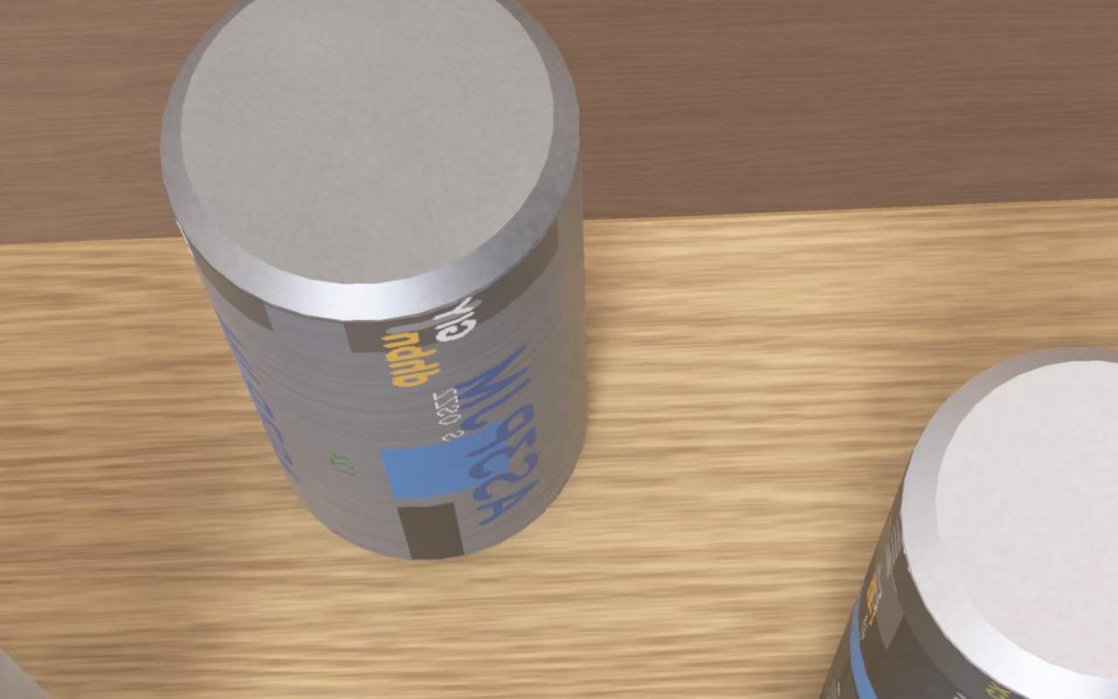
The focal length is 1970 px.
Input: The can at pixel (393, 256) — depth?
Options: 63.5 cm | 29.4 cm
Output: 29.4 cm
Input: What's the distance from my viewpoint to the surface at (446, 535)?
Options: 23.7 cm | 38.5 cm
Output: 38.5 cm
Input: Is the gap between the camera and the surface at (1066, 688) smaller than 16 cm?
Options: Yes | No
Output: No
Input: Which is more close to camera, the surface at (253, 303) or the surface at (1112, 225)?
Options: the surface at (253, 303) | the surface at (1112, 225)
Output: the surface at (253, 303)
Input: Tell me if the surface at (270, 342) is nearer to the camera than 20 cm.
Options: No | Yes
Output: No
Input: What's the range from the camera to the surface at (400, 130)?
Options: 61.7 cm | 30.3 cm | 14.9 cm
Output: 30.3 cm
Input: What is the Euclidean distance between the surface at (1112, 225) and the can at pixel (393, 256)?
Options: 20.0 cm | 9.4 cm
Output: 20.0 cm
